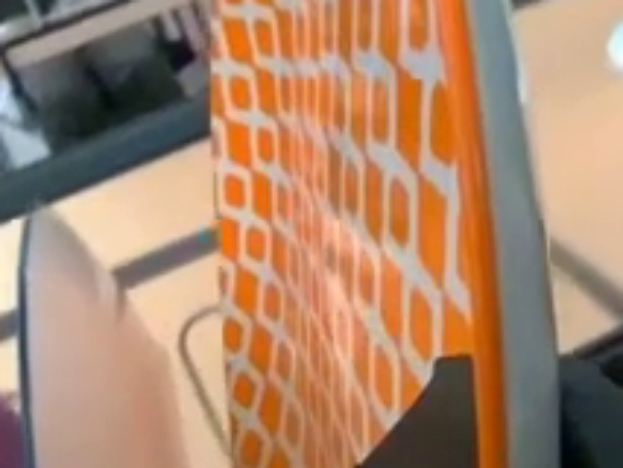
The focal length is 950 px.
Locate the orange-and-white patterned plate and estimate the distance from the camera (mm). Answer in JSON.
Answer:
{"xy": [349, 144], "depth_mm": 152}

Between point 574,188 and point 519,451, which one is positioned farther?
point 574,188

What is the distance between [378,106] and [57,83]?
280.2 centimetres

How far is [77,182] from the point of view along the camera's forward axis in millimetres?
2370

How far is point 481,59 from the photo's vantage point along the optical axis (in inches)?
2.85

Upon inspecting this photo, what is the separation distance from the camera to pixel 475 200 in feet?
0.24

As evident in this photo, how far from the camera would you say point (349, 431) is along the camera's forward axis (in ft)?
0.52

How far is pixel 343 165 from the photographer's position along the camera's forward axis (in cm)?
15.6

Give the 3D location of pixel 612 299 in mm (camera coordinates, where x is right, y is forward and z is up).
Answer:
(164, 499, -36)

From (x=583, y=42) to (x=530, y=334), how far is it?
1.00 meters

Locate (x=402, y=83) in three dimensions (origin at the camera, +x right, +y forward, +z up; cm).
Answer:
(1.3, 13.0, 2.1)

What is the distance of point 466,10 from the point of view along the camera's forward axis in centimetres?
7.2

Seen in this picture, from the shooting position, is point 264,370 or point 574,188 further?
point 574,188

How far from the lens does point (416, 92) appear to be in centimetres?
12.6

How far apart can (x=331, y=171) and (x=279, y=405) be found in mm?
58

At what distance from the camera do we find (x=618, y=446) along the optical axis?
0.08 m

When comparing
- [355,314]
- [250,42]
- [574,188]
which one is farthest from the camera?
[574,188]

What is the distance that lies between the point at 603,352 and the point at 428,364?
1.085 ft
